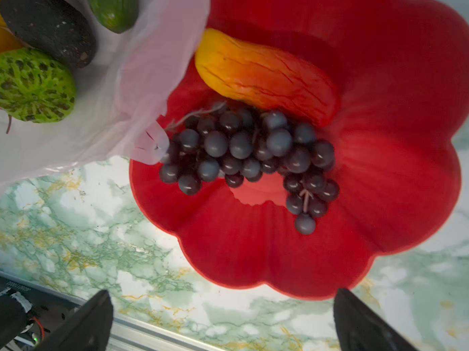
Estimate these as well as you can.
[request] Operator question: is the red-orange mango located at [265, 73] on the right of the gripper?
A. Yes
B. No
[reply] A. Yes
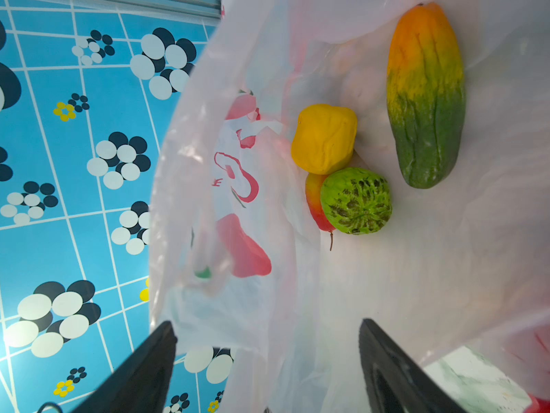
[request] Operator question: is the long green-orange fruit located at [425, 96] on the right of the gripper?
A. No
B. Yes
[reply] B. Yes
